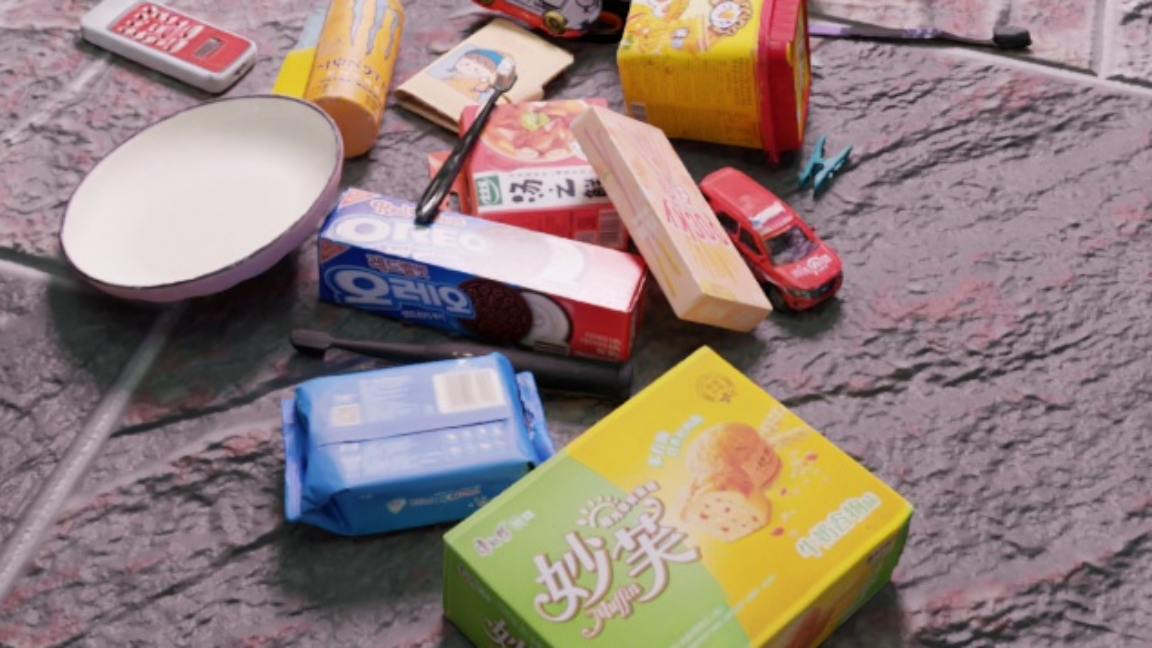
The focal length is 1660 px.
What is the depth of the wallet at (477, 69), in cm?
122.7
